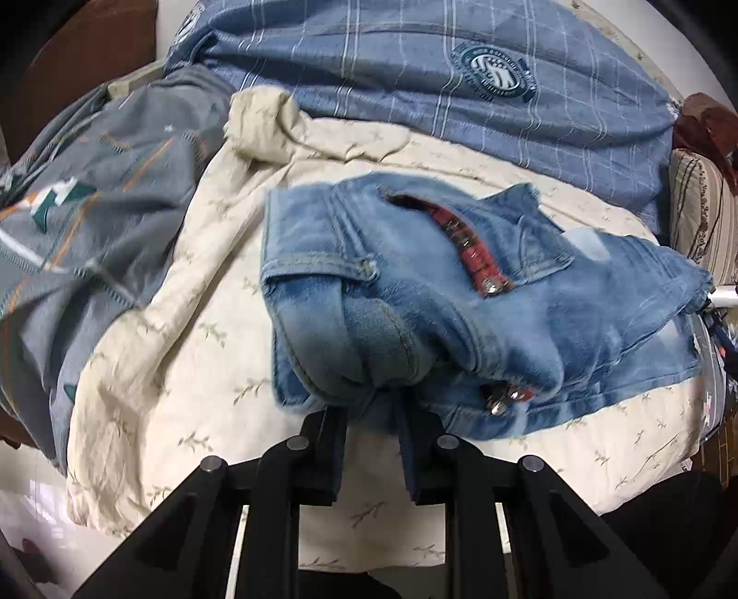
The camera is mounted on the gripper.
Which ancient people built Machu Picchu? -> The Inca
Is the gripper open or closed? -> The gripper is open.
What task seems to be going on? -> Folding or handling jeans
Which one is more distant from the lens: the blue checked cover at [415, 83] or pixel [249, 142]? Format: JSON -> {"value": "blue checked cover at [415, 83]"}
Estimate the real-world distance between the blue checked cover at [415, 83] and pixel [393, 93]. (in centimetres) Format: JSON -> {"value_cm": 3.9}
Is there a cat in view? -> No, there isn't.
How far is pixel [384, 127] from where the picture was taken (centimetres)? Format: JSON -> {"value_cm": 36.1}
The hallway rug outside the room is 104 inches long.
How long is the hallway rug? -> The hallway rug is 104 inches long.
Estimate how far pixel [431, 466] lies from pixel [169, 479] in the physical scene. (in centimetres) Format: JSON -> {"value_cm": 15.7}
